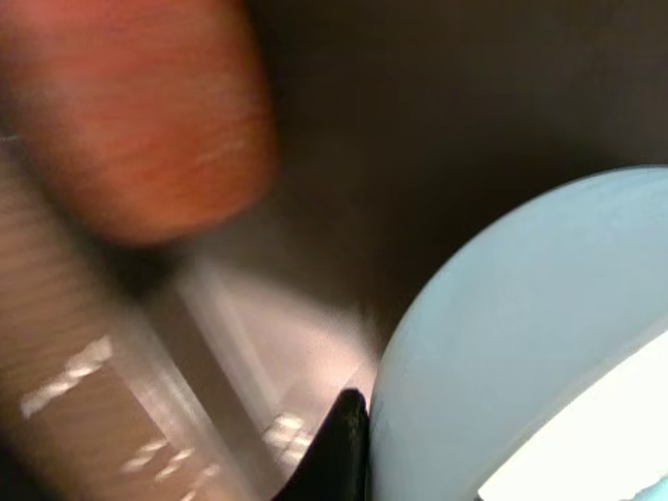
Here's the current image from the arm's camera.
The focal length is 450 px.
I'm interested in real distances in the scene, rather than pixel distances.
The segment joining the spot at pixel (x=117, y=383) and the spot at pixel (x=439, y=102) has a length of 10.5 centimetres.
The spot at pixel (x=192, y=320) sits 11.1 centimetres from the camera.
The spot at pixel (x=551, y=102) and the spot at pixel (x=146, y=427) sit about 13.0 centimetres from each other.
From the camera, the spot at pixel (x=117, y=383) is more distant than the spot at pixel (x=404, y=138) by 3.4 centimetres.
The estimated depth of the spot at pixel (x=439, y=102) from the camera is 8.5 centimetres.
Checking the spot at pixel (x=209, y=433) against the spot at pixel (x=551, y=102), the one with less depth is the spot at pixel (x=551, y=102).
